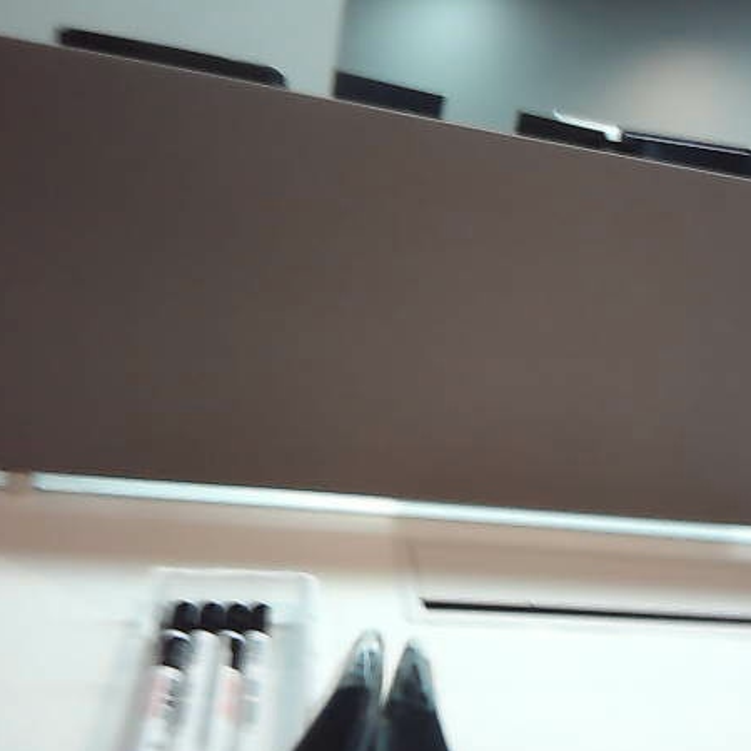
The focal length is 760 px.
Measured along the approach axis, the fingertips are short of the box seen at [292, 675] by 24 cm.
The lateral move that lines the hand up with the box seen at [292, 675] is 9 cm to the left.
